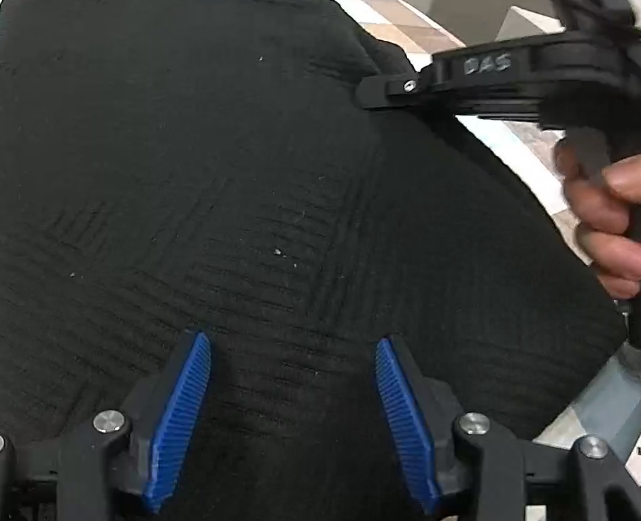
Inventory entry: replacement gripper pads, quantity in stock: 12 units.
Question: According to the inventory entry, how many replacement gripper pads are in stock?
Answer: 12 units

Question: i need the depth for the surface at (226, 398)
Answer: 12.2 centimeters

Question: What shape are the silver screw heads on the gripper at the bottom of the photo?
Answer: The silver screw heads are round.

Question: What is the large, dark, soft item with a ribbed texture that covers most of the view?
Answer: A piece of black fabric

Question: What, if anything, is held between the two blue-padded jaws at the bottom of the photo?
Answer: Nothing is held between the two blue-padded jaws.

